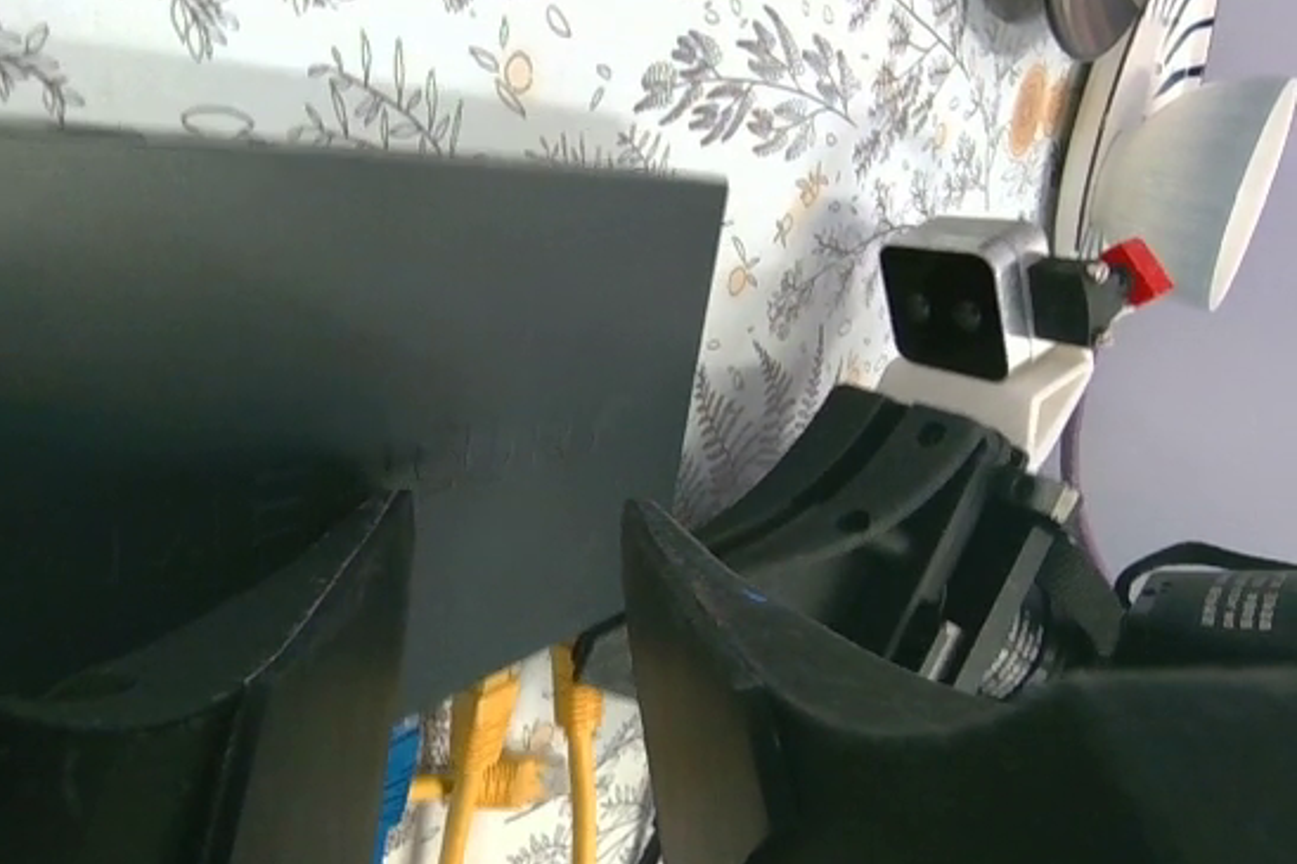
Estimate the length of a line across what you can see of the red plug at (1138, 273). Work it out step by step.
Physical size: about 1.8 cm
Endpoints: (1119, 244), (1156, 299)
Size in pixels = sqrt((1156 - 1119)^2 + (299 - 244)^2) = 66 px
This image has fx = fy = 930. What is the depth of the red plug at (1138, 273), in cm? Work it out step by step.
Depth = focal length * physical size / size in pixels = 930 * 1.8 / 66 = 25.4 cm
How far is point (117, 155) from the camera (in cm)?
10.5
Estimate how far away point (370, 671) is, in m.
0.112
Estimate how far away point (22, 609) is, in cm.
11.1
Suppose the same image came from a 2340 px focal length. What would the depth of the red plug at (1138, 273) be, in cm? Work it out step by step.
Depth = focal length * physical size / size in pixels = 2340 * 1.8 / 66 = 63.8 cm
